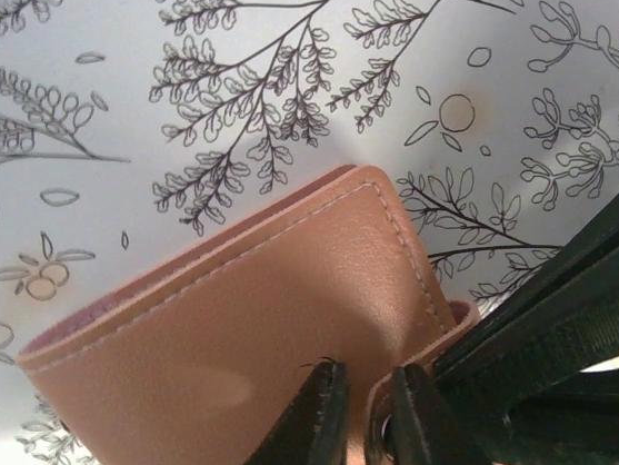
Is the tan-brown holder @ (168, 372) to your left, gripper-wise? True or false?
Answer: true
